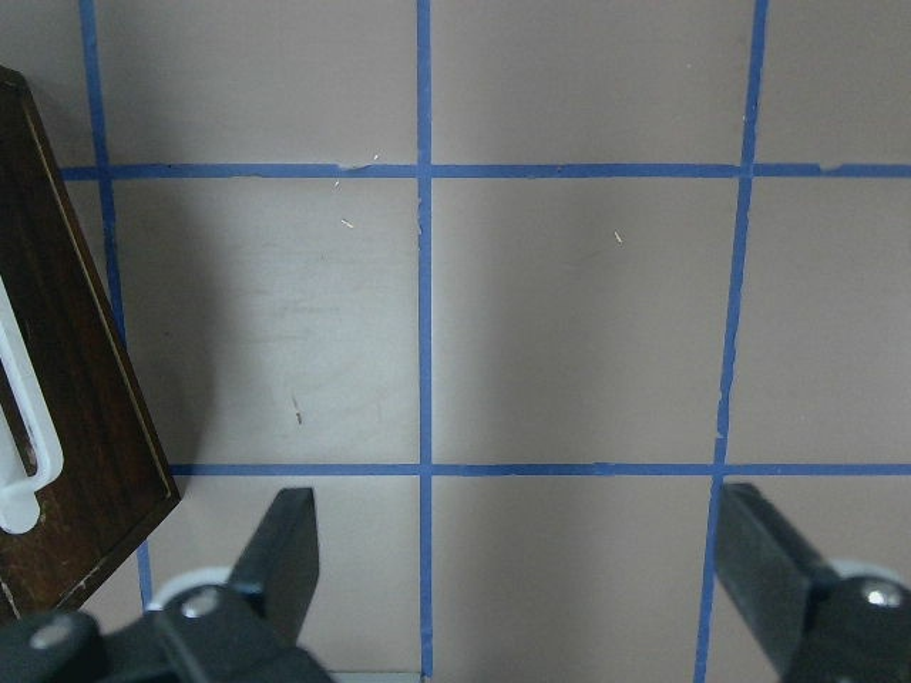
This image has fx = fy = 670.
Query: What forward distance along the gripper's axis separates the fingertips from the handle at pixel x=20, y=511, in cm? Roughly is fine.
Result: 18 cm
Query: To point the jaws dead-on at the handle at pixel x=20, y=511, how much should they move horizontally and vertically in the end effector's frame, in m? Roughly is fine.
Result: Left by 0.26 m, down by 0.10 m
